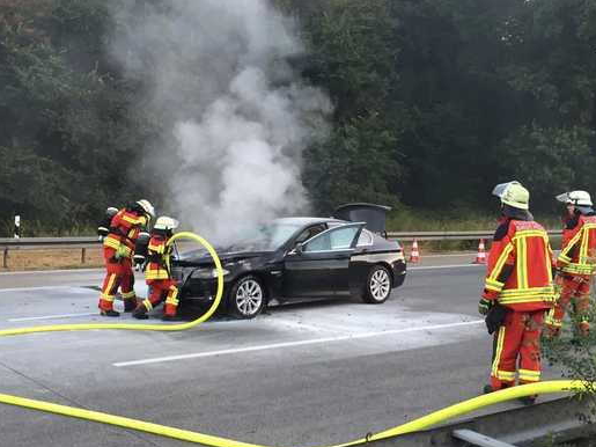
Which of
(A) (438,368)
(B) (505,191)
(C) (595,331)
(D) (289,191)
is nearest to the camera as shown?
(C) (595,331)

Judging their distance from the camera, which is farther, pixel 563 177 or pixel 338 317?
pixel 563 177

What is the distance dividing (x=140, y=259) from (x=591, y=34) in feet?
97.4

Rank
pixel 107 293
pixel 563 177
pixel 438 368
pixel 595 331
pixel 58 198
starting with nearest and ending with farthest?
pixel 595 331
pixel 438 368
pixel 107 293
pixel 58 198
pixel 563 177

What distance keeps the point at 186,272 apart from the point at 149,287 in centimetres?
63

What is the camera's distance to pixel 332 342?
8835mm

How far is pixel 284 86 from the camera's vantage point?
1068 inches

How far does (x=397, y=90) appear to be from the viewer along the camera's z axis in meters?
39.3

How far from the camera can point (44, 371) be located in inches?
279

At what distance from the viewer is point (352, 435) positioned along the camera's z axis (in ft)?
17.9

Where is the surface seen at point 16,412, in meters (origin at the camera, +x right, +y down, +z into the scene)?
(-2.16, 1.45, 5.80)

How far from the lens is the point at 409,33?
128ft

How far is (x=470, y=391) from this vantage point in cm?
688

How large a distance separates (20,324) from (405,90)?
32543 mm

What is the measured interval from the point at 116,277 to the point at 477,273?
9151 millimetres

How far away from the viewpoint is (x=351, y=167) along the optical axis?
29.1 metres

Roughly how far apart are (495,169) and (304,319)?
30.8 metres

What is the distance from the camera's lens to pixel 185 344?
8.52 metres

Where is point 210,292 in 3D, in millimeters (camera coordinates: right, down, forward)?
(-1148, 898, 9958)

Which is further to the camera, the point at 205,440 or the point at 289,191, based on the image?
the point at 289,191

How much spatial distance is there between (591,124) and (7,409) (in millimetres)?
37332

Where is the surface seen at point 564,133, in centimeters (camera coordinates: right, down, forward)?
(1203, -405, 3517)

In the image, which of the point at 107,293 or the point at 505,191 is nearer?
the point at 505,191
